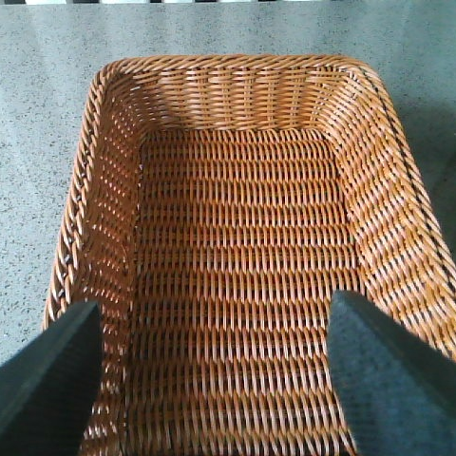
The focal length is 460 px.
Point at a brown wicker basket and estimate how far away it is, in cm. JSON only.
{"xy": [226, 65], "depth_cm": 40.3}
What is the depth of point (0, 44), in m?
0.521
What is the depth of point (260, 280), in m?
0.341
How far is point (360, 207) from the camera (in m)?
0.365
